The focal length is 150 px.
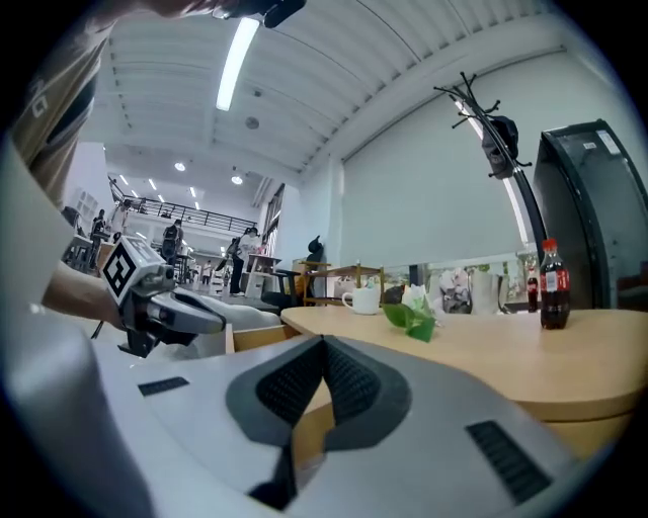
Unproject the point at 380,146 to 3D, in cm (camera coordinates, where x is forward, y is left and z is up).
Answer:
(167.6, -70.8, 148.8)

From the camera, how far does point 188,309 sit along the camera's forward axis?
15.0 cm

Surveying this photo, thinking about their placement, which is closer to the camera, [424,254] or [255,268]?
[424,254]

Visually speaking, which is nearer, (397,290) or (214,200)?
(397,290)

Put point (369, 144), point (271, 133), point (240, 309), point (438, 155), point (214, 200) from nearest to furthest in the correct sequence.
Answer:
point (240, 309)
point (438, 155)
point (369, 144)
point (271, 133)
point (214, 200)

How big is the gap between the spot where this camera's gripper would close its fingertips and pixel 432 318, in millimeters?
270

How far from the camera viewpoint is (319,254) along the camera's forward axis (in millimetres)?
1819

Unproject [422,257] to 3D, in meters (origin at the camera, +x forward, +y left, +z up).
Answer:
(1.119, -0.781, 0.017)

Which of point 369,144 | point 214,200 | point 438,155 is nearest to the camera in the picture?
point 438,155

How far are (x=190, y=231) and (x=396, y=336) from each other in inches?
347.95

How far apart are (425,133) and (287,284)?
8.048 feet

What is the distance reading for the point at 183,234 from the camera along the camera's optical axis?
567.9 cm

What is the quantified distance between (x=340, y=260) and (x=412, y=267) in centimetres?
93.4

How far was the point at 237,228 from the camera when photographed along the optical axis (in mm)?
7128

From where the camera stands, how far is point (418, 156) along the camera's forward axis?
1.222 meters

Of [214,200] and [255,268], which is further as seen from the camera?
[214,200]

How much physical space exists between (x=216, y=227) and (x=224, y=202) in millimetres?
1272

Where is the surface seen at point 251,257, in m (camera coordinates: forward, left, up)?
(2.617, 1.351, 0.038)

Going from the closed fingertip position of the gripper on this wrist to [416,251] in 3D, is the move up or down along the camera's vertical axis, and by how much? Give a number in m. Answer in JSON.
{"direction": "up", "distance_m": 0.121}

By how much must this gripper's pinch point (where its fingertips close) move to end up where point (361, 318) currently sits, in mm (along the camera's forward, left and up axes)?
(344, -118, -129)

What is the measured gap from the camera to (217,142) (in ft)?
6.880

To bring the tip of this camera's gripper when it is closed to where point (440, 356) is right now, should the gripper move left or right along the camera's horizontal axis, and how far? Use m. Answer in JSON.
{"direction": "right", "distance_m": 0.152}

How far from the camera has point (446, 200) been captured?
0.999 m

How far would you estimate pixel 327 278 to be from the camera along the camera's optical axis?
1847 millimetres

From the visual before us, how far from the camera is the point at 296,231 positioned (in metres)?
2.854

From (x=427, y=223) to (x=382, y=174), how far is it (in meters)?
0.865

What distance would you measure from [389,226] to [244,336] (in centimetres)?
146.8
